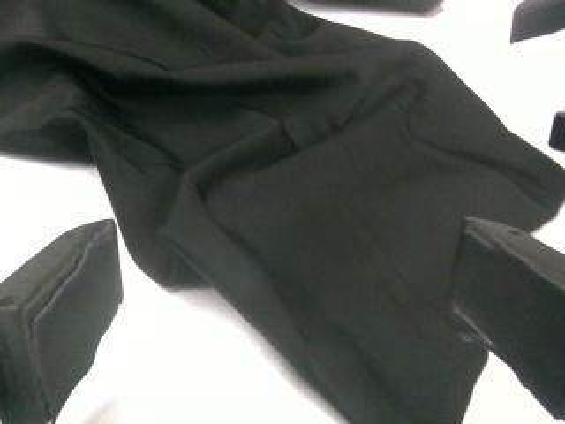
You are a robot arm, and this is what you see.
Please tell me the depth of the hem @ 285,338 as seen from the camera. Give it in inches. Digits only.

4.6

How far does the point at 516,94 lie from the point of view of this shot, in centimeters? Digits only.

26.2

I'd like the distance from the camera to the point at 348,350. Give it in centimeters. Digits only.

12.8

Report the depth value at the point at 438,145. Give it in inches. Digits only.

7.9

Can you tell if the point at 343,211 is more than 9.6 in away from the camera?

No

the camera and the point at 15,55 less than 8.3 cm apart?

No

